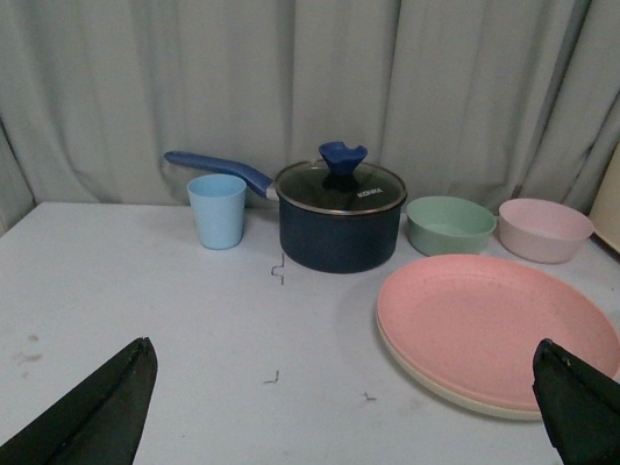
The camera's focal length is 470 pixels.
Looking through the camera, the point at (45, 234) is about 639 mm away.
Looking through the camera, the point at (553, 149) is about 664 mm away.
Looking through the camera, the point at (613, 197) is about 645 mm away.
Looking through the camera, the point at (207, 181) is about 629 mm away.
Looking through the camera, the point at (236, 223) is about 612 mm away.
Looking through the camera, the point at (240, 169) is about 638 mm away.
